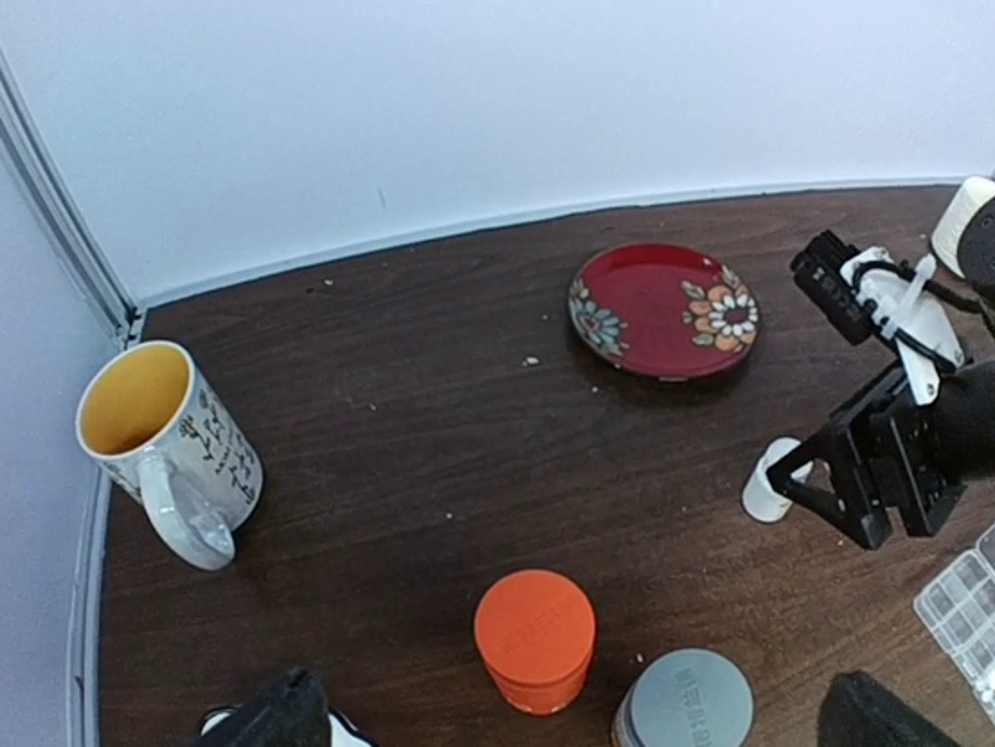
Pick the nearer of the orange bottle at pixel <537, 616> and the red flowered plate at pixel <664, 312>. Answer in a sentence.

The orange bottle is closer to the camera.

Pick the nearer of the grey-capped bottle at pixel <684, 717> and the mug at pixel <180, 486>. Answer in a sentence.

The grey-capped bottle is closer to the camera.

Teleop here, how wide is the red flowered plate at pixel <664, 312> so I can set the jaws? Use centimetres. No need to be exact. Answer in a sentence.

I'd say 16 cm.

